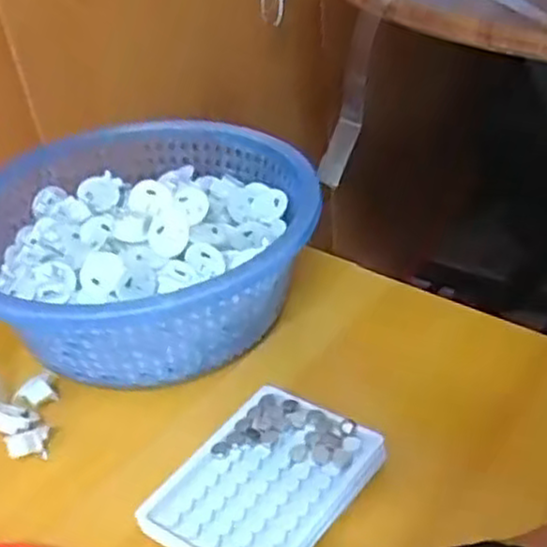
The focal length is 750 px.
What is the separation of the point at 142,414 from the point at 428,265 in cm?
90.8

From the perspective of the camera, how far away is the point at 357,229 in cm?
132.2

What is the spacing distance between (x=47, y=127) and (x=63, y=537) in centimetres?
107.7

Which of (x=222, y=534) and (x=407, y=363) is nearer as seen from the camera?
(x=222, y=534)

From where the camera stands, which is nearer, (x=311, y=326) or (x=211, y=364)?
(x=211, y=364)

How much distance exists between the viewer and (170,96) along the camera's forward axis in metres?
1.382

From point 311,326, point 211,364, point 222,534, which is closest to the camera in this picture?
point 222,534

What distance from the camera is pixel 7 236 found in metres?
0.626

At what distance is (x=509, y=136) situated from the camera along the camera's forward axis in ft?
3.494

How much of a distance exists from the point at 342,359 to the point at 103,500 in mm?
207

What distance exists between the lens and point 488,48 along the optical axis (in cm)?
48.5

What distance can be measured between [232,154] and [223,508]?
0.327 m

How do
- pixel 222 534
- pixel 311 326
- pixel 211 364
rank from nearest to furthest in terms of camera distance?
pixel 222 534 < pixel 211 364 < pixel 311 326

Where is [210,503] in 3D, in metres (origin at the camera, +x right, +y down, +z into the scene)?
(-0.037, 0.139, 0.445)

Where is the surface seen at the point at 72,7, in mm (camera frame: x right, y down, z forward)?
(-307, -408, 1226)

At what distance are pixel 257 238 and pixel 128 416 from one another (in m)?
0.165

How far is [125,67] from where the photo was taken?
1.333 m

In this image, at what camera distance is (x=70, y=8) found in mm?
1231

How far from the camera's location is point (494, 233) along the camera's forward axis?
4.235 ft

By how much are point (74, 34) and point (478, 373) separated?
3.204ft

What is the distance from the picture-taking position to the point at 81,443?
20.88 inches

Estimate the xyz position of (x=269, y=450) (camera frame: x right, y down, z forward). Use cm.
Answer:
(-0.2, 11.4, 47.1)
